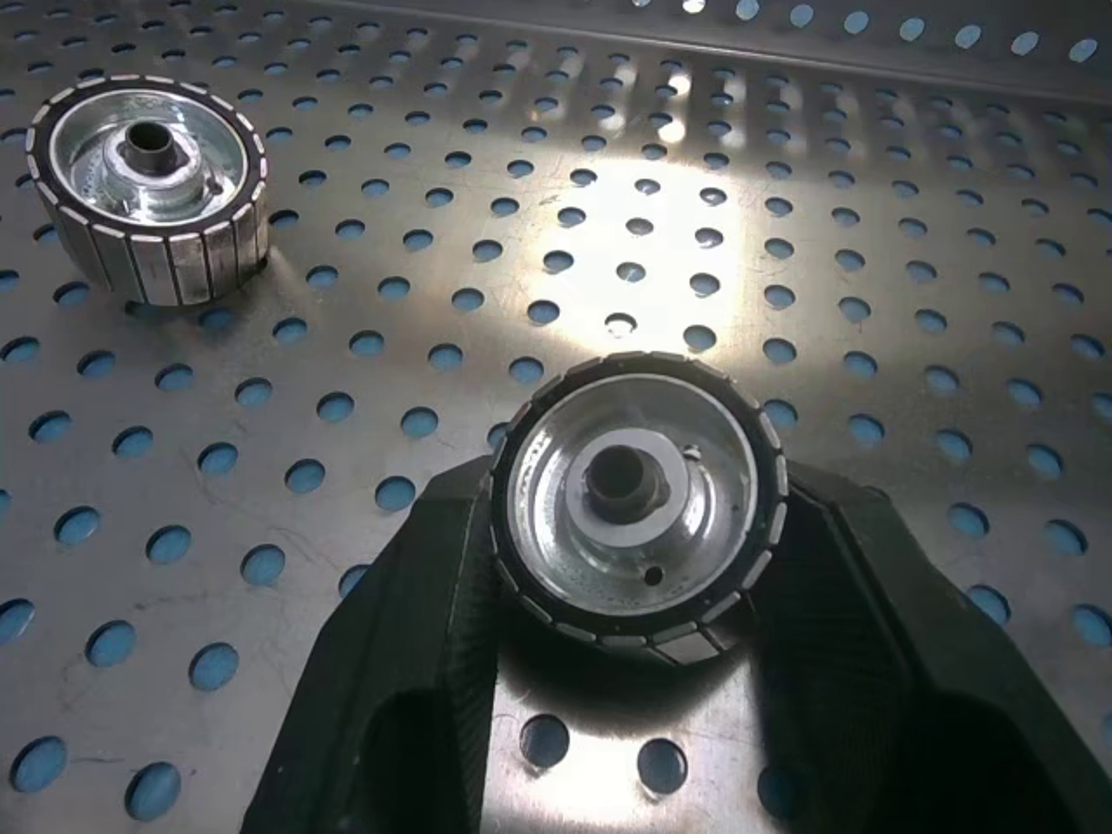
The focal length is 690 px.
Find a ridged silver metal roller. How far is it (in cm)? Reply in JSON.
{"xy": [148, 169], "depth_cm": 12.1}
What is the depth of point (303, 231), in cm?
15.2
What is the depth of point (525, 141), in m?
0.178
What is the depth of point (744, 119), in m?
0.189
